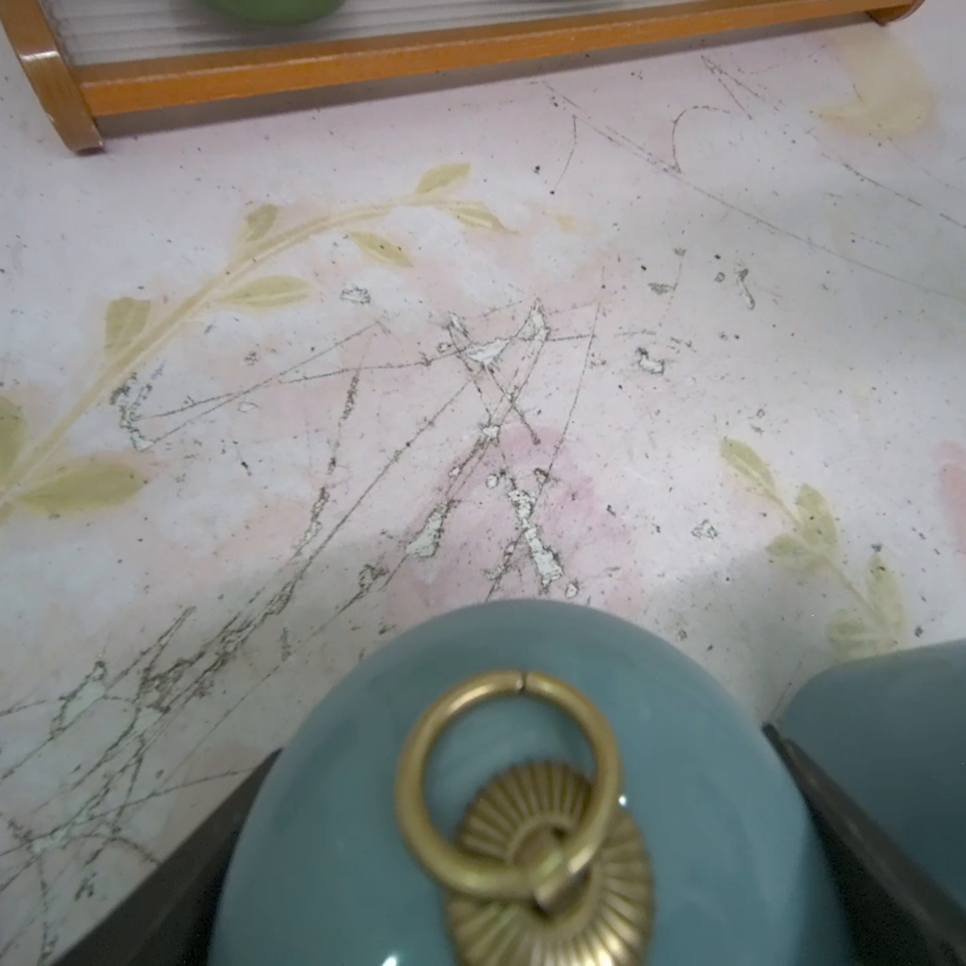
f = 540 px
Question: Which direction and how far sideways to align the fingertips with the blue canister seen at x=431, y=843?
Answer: 10 millimeters left

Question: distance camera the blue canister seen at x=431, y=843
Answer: ~56 millimeters

